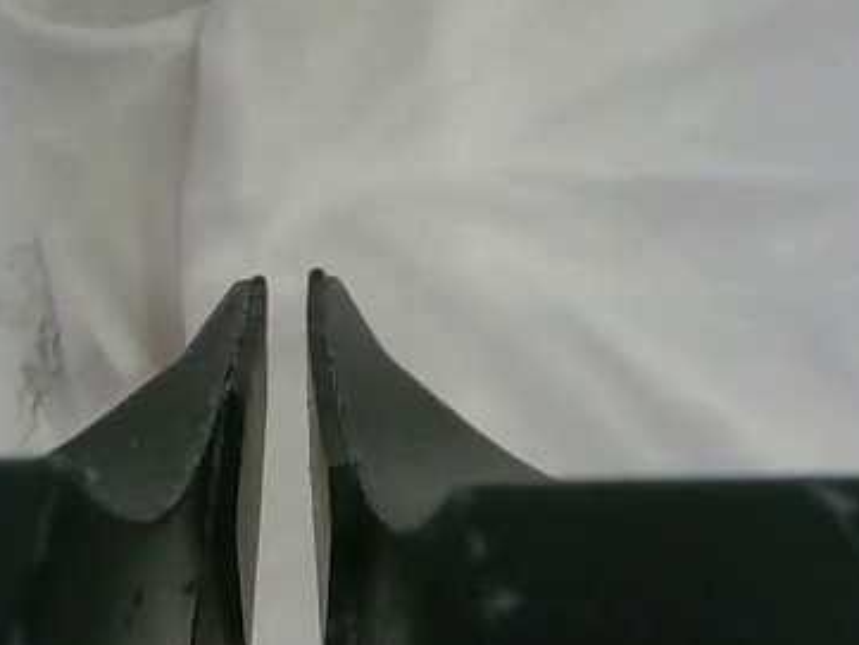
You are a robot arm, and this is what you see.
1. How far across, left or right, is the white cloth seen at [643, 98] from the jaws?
Right by 72 millimeters.
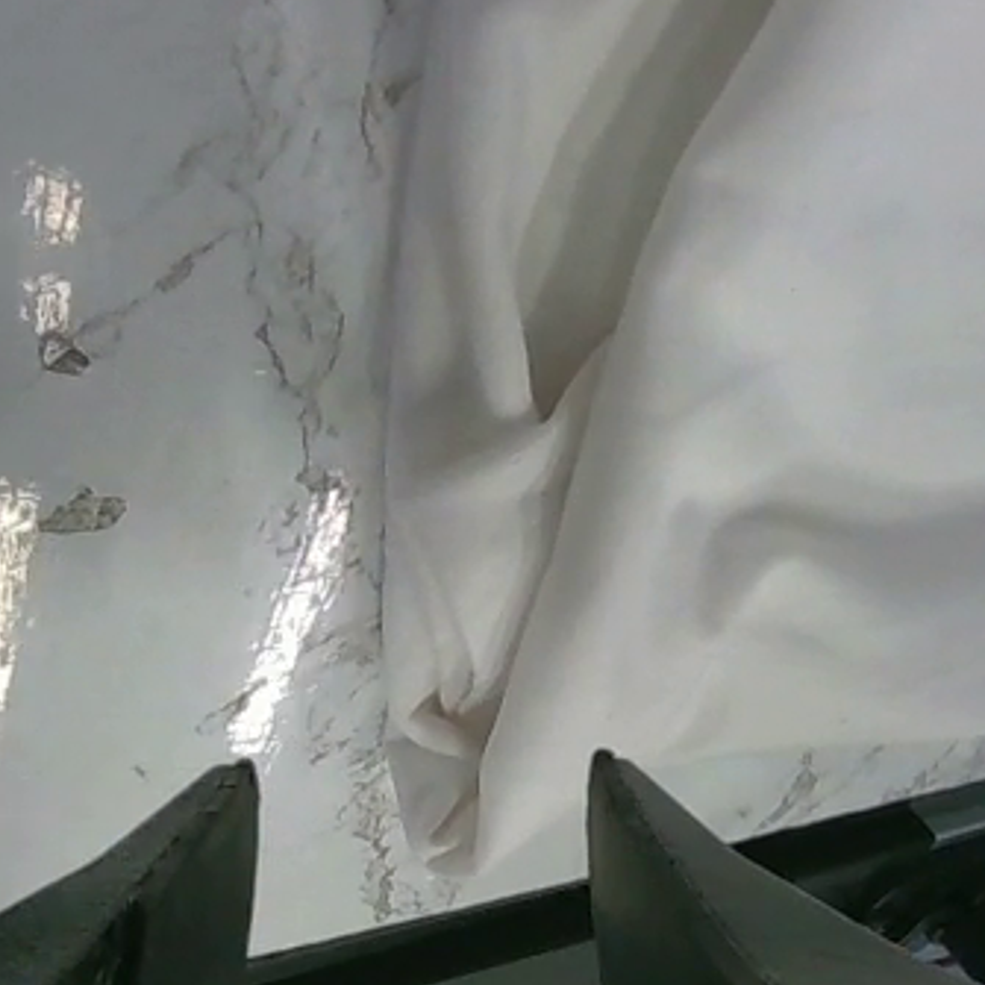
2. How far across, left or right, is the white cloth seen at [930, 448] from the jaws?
Right by 89 millimeters.
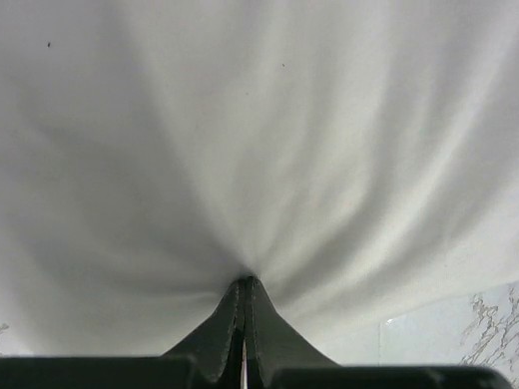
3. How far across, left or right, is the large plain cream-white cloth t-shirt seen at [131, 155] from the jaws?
Left by 31 millimeters.
